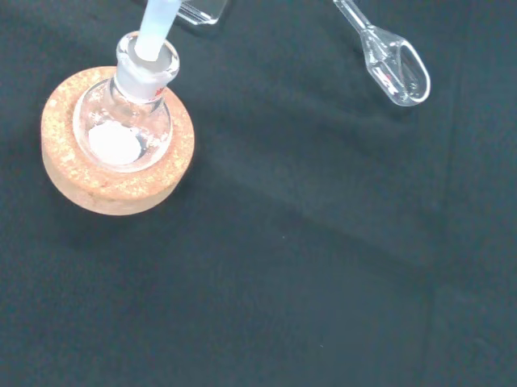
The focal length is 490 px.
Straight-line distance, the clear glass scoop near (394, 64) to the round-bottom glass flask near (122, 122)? around 23.4 centimeters
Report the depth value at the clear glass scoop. around 38.7 centimeters
